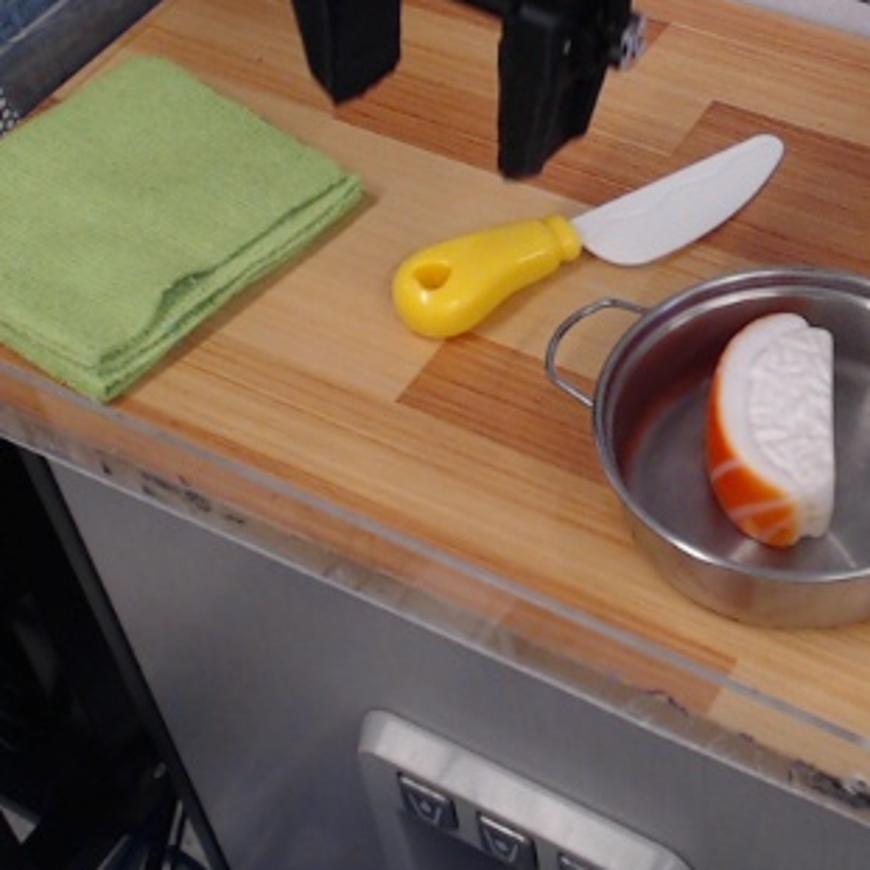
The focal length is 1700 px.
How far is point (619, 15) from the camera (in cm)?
37.5
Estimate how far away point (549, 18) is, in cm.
37.0
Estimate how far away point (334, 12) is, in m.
0.41
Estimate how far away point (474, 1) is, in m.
0.39
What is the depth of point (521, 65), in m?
0.38
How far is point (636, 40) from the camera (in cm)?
38.2
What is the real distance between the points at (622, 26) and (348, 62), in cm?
8.5
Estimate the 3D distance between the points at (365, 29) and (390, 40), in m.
0.01
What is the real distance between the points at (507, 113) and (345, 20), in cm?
5.4
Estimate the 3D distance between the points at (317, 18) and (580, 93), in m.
0.07
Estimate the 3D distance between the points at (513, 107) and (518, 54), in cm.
1.5
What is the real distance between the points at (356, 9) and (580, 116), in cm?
6.1
